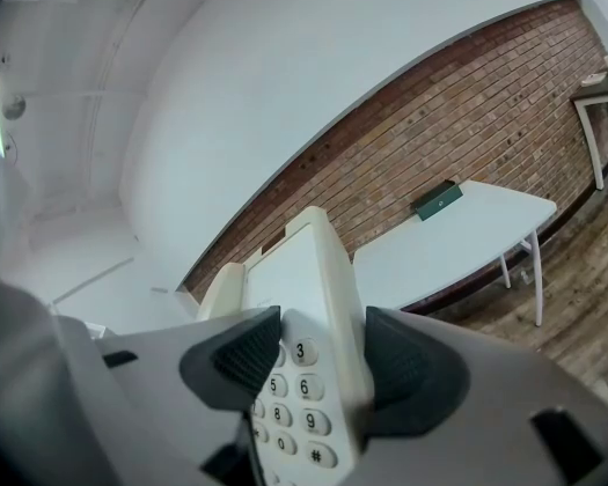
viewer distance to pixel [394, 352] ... 7.5 centimetres
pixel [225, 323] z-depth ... 8.7 centimetres
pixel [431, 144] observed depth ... 70.3 centimetres
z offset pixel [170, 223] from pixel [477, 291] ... 57.7 centimetres
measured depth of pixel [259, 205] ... 123.5 centimetres
